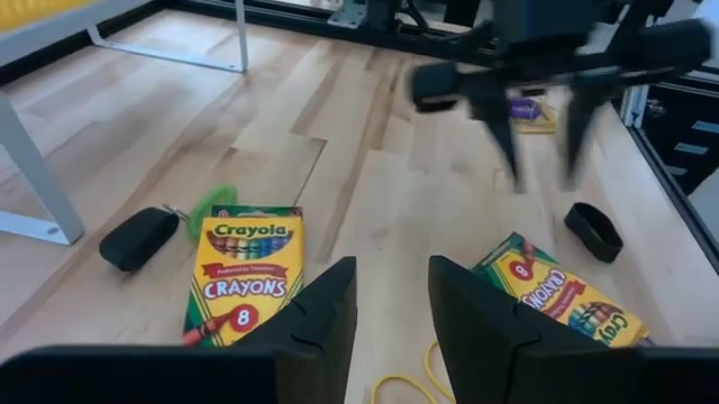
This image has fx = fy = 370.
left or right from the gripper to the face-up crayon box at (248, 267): left
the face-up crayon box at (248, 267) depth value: 24.4 centimetres
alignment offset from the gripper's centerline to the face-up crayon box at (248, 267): left 8.7 centimetres and down 6.7 centimetres
